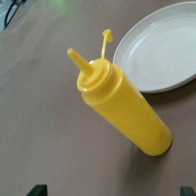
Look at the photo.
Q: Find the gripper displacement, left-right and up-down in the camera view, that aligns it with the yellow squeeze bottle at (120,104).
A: 0.1 inches to the right / 2.3 inches up
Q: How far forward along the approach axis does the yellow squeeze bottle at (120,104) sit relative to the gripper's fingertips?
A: approx. 2.2 inches
